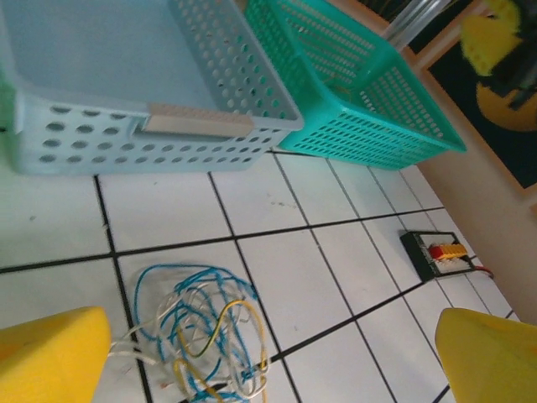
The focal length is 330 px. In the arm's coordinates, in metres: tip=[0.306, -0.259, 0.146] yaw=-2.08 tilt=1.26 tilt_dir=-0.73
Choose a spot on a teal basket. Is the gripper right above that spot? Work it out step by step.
Teal basket: pixel (370, 113)
Spot straight below the gripper: below the image
Error right in the image ≈ 0.138 m
Error up in the image ≈ 0.255 m
Image right, in the arm's axes = (cos(yaw), sin(yaw)) = (cos(-2.08), sin(-2.08)) = (-0.487, -0.873)
Image up, in the arm's axes = (-sin(yaw), cos(yaw)) = (0.873, -0.487)
Move = error right × image right + error up × image up = 0.138 × (-0.487, -0.873) + 0.255 × (0.873, -0.487) = (0.155, -0.245) m
Goal = tip + move = (0.306, -0.259) + (0.155, -0.245) = (0.461, -0.504) m
Distance to move = √(0.155² + (-0.245)²) = 0.290 m
Lined up (within 0.02 m)? 0.290 ≥ 0.02, so no
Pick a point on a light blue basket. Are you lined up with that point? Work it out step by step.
Light blue basket: pixel (88, 66)
Spot straight below the gripper: below the image
Error right in the image ≈ -0.107 m
Error up in the image ≈ 0.245 m
Image right, in the arm's axes = (cos(yaw), sin(yaw)) = (cos(-2.08), sin(-2.08)) = (-0.487, -0.873)
Image up, in the arm's axes = (-sin(yaw), cos(yaw)) = (0.873, -0.487)
Move = error right × image right + error up × image up = -0.107 × (-0.487, -0.873) + 0.245 × (0.873, -0.487) = (0.266, -0.026) m
Goal = tip + move = (0.306, -0.259) + (0.266, -0.026) = (0.572, -0.285) m
Distance to move = √(0.266² + (-0.026)²) = 0.267 m
Lined up (within 0.02 m)? 0.267 ≥ 0.02, so no
